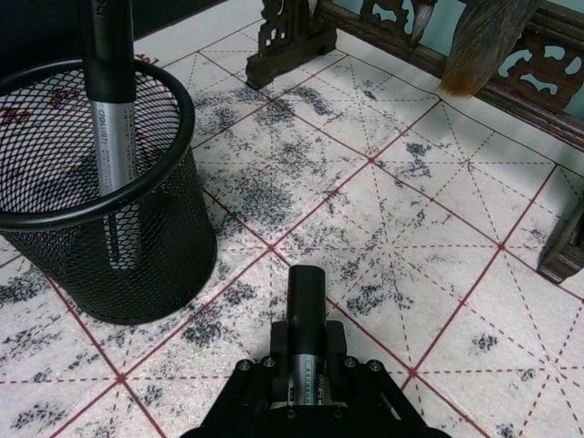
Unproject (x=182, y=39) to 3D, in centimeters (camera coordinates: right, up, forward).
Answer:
(-10.1, 16.9, 33.5)

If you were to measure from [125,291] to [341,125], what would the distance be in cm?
19.3

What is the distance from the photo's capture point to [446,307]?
0.635ft

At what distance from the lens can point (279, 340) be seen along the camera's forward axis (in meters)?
0.153

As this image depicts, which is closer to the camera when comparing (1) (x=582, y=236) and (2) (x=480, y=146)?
(1) (x=582, y=236)

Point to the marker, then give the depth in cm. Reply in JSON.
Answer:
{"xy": [307, 302], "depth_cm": 16.4}

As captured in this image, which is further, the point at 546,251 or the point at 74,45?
the point at 74,45

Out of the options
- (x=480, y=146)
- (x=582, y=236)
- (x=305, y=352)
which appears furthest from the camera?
(x=480, y=146)

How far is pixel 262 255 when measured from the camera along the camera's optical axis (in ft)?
0.682

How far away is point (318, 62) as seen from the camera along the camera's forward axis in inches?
12.72

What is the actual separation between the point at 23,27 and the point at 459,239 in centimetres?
42.0

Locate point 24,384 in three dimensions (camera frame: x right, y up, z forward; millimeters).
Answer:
(-122, -76, 164)

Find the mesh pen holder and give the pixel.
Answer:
(187, 119)

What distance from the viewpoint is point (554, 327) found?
18.9cm

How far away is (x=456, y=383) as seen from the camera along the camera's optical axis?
172 millimetres

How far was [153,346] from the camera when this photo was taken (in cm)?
17.6

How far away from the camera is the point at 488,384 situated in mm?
172

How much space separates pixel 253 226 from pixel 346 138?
103 mm

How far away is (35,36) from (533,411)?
0.461 m
